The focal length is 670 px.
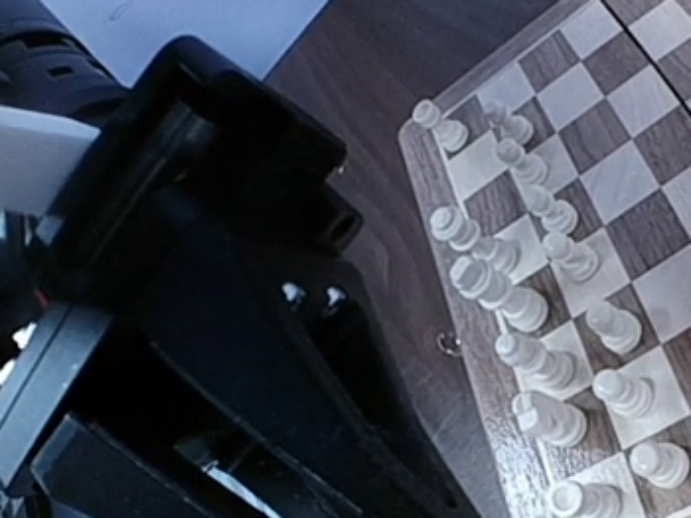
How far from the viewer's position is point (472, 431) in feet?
1.008

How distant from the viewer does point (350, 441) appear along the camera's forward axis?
0.343ft

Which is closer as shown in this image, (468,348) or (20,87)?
(20,87)

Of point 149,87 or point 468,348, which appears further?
point 468,348

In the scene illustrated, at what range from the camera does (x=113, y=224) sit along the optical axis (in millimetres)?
111

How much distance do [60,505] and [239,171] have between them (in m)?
0.591

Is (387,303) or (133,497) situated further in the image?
(387,303)

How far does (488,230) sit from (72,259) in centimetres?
23.7

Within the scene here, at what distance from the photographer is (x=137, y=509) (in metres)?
0.110

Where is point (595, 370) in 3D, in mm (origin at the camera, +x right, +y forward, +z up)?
(98, 249, -44)

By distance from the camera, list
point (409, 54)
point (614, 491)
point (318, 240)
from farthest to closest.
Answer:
point (409, 54), point (614, 491), point (318, 240)

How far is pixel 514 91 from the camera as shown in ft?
1.118

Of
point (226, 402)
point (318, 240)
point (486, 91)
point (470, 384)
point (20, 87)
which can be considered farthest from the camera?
point (486, 91)

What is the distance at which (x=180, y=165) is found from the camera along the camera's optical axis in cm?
11.5

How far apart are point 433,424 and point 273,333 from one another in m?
0.242

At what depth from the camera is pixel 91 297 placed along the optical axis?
110mm

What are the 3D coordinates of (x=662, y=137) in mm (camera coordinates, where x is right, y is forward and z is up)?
(136, 264, 53)

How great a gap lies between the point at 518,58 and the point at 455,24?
0.359 ft

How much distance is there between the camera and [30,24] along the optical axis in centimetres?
15.2

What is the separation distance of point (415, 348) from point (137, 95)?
265 millimetres

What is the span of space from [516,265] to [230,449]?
0.665ft

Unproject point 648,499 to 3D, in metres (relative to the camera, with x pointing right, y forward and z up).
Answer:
(0.108, 0.212, -0.087)

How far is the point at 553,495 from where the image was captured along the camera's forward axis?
0.233 metres
